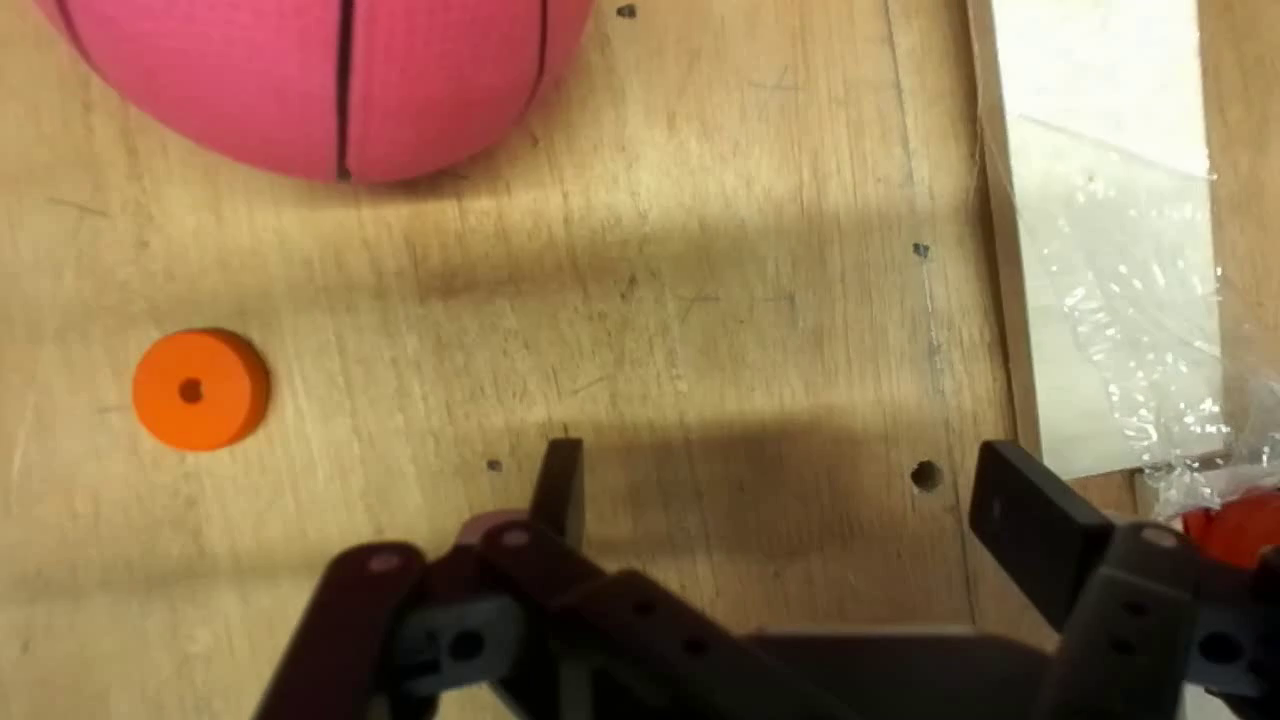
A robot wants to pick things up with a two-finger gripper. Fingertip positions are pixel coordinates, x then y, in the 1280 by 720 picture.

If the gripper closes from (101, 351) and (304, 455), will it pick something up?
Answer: Yes

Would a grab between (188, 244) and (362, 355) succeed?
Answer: No

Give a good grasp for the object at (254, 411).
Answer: [[194, 290], [224, 483]]

